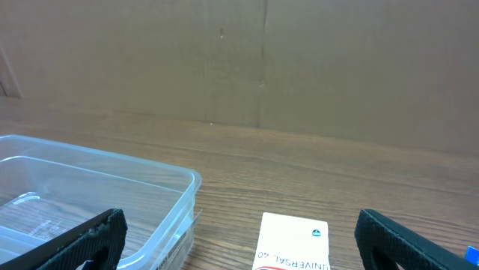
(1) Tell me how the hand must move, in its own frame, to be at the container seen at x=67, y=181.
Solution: 26.3 cm to the left, then 14.9 cm down, then 23.3 cm forward
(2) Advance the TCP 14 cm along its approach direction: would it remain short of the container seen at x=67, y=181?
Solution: yes
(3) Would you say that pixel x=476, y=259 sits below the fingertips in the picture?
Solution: yes
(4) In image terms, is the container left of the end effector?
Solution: yes
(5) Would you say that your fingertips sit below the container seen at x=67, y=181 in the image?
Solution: yes
